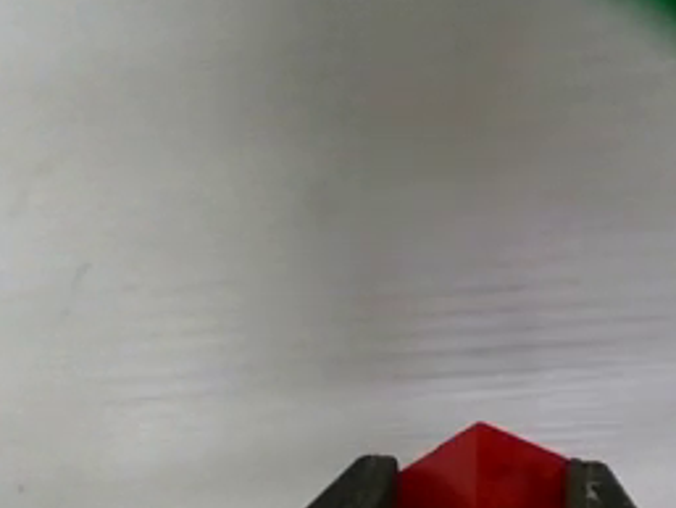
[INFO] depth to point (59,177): 15 cm
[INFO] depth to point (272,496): 20 cm
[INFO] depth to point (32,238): 16 cm
